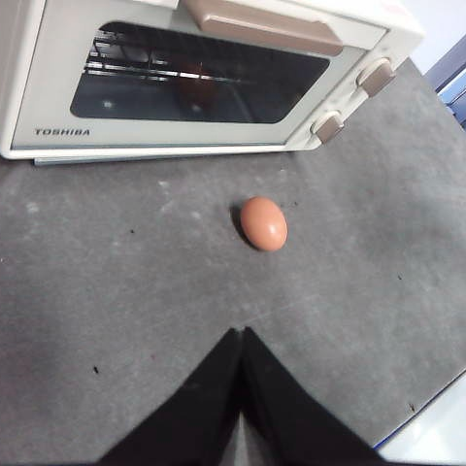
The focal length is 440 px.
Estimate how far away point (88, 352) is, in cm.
31.5
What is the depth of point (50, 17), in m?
0.244
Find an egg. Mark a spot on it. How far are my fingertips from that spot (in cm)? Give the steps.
Where the fingertips would meet: pixel (244, 339), depth: about 12.3 cm
Egg: pixel (263, 223), depth: about 43.9 cm
Forward = object depth - fingertip depth = 43.9 - 12.3 = 31.6 cm
Right of the fingertips: about 2.1 cm
Down from the fingertips: about -4.0 cm
Distance = sqrt(forward^2 + right^2 + down^2) = sqrt(31.6^2 + 2.1^2 + (-4.0)^2) = 31.9 cm
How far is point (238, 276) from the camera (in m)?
0.424
